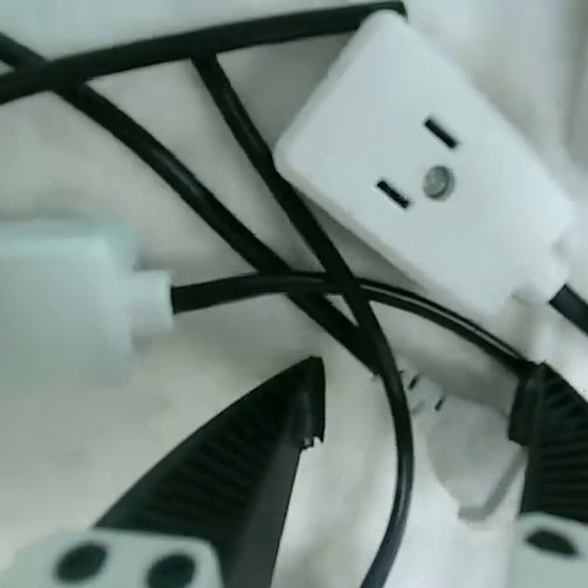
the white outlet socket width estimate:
0.029 m
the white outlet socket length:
0.053 m
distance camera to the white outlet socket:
0.092 m
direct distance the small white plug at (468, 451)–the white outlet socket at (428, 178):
0.065 m
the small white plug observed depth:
0.124 m
